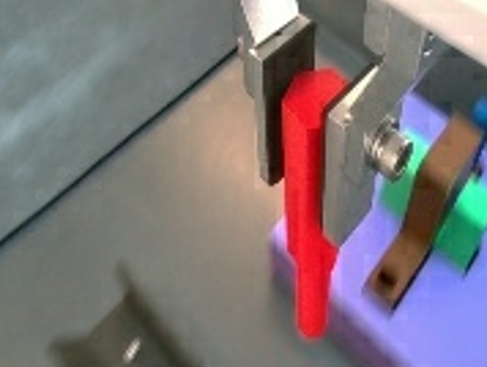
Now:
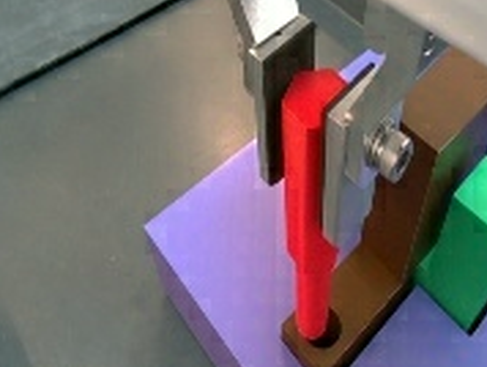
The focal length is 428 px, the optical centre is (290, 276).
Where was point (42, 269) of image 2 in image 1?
[188, 266]
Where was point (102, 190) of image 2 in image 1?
[213, 208]
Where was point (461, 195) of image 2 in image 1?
[460, 199]
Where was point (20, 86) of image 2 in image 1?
[132, 136]
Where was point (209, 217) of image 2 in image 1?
hidden
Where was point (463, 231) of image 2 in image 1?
[462, 217]
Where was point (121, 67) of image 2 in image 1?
[202, 113]
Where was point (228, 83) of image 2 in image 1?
hidden
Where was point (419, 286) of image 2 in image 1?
[436, 249]
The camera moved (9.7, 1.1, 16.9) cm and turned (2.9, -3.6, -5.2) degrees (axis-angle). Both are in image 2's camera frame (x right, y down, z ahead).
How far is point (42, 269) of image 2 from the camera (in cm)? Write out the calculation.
Match in image 1: (188, 266)
Lens distortion: small
With the camera's turn undone = (188, 266) rotated by (-2.9, 3.6, 5.2) degrees = (216, 280)
Shift in x = 216 - 42 = 174 px
Pixels from centre = 216 - 290 = -74 px
Depth = (focal length * move right - pixels from centre * move ahead) / shift = (428 * 9.7 - (-74) * 16.9) / 174 = (4151.6 - (-1250.6)) / 174 = 5402.2 / 174 = 31.0 cm
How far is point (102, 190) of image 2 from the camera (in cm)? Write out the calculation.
Match in image 1: (213, 208)
Lens distortion: small, but non-square pixels can throw off triangulation
Depth ≈ 34.2 cm
